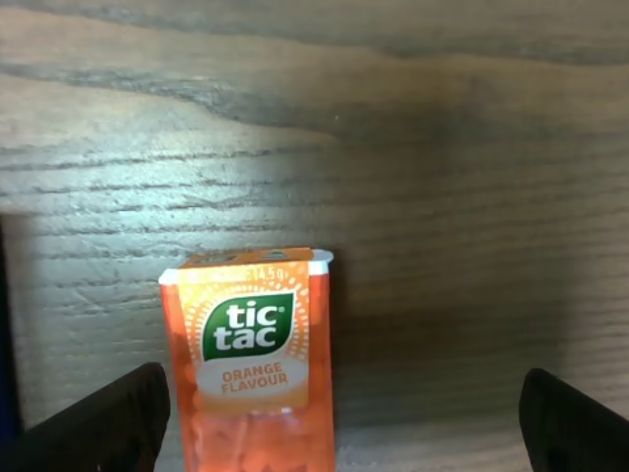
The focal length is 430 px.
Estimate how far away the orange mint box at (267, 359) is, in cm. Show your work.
Real span ~ 3.4 cm
Endpoints: (174, 360), (330, 359)
Span in the image = sqrt((330 - 174)**2 + (360 - 359)**2) = 156 px
Depth = focal length * real span / span in the image = 430 * 3.4 / 156 = 9.4 cm
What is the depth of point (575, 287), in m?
0.124
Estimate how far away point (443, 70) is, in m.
0.110
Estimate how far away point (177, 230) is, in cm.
10.7
